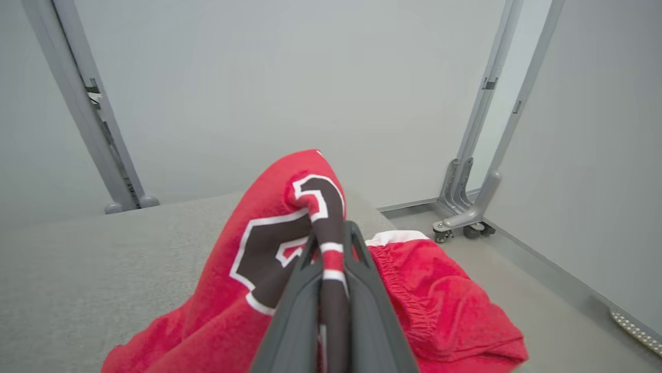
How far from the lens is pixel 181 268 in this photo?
0.857ft

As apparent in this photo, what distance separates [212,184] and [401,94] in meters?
0.539

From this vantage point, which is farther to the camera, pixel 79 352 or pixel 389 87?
pixel 389 87

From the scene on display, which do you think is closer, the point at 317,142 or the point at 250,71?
the point at 250,71

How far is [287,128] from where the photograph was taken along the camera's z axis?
0.623 m

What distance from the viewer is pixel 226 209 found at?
36.7cm

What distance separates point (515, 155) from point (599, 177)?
18.9 centimetres

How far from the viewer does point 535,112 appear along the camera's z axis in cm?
60.8

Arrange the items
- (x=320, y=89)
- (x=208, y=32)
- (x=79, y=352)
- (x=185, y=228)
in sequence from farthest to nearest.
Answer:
(x=320, y=89) → (x=208, y=32) → (x=185, y=228) → (x=79, y=352)

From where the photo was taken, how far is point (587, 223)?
21.21 inches

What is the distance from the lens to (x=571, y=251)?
0.577 meters

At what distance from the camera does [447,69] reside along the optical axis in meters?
0.684

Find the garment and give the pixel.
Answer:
(222, 306)

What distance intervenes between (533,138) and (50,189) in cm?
109.9

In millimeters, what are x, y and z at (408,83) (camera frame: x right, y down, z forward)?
(207, -324, 669)

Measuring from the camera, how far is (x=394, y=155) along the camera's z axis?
2.513 ft

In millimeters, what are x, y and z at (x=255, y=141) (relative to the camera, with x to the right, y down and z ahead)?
(-179, -155, 612)

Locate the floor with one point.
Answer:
(517,289)

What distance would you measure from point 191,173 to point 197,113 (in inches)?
5.57
